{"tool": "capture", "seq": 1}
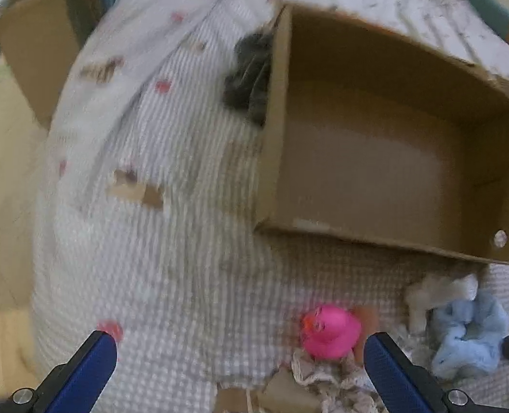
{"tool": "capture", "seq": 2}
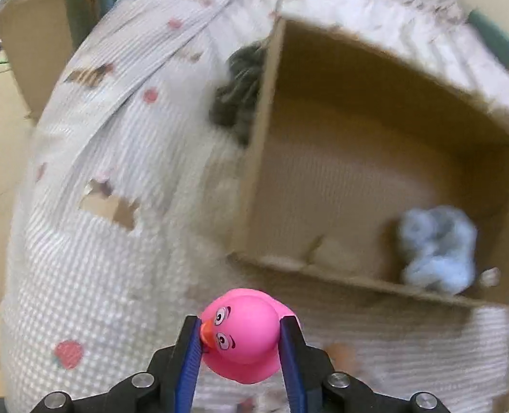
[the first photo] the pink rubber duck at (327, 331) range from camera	193 mm
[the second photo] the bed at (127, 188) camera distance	260 mm
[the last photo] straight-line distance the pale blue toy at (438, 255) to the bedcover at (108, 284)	304 mm
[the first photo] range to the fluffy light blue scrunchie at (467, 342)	194 mm
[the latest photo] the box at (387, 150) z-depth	305 mm
